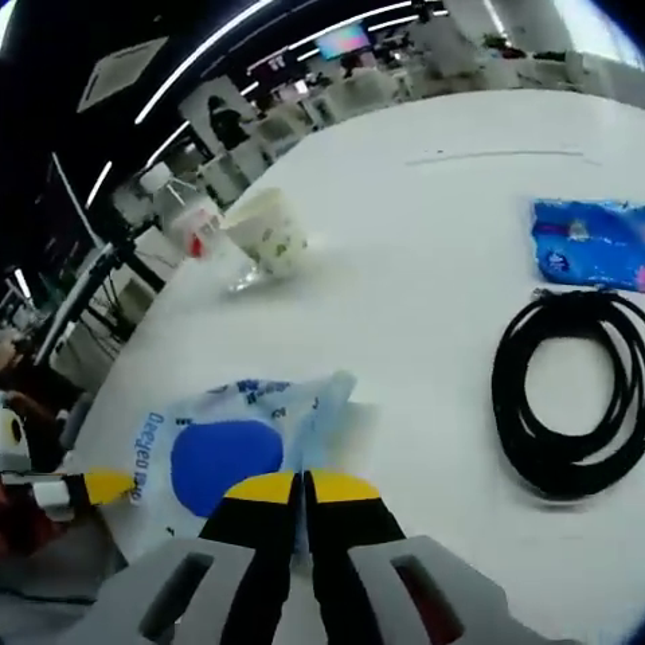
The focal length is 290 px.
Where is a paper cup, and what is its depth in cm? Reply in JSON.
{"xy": [262, 227], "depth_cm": 24.4}
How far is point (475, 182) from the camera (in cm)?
23.5
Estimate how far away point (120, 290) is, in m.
1.666
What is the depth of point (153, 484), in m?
0.203
